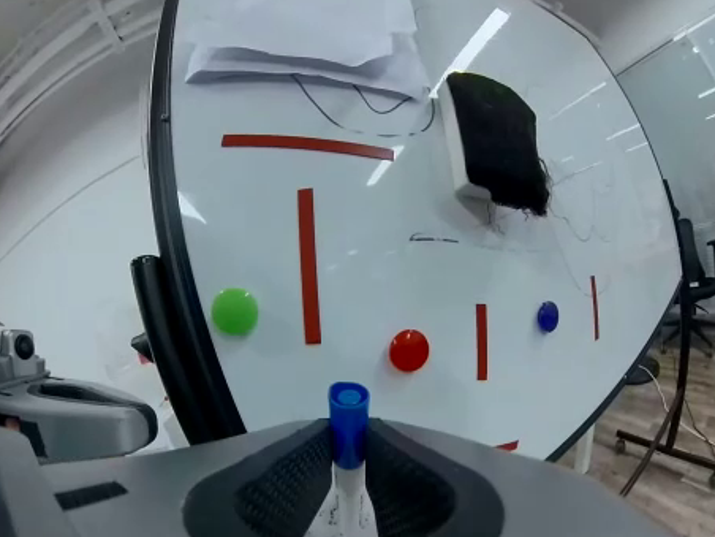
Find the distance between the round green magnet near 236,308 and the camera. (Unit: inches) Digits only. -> 5.4
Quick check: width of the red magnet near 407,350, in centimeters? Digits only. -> 2.9
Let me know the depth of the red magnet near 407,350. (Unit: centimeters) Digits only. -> 16.2
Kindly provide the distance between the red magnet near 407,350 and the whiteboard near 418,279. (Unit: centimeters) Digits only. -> 5.2
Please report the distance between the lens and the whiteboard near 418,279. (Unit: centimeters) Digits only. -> 17.1
